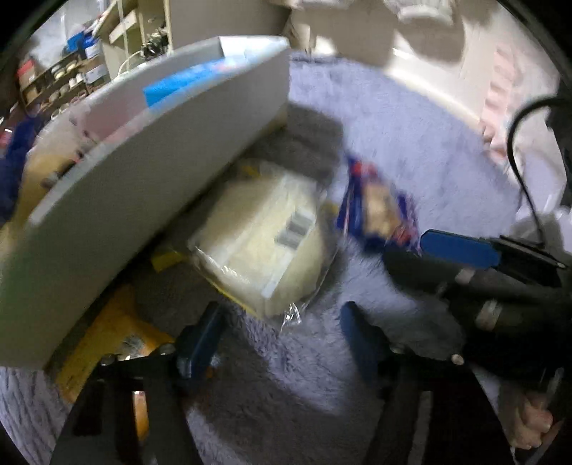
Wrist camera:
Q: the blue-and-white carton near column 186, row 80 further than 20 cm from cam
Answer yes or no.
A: no
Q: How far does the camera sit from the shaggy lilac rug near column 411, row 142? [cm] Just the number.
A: 22.1
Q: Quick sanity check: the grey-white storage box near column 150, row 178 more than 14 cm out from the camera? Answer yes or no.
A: no
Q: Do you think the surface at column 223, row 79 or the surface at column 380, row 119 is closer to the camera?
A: surface at column 223, row 79
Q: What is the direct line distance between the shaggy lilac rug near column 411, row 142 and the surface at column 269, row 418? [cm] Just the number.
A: 31.0
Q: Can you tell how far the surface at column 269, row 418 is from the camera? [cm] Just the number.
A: 9.3
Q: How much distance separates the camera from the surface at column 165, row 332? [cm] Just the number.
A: 11.3
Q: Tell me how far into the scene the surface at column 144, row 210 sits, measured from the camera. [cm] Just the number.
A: 9.6
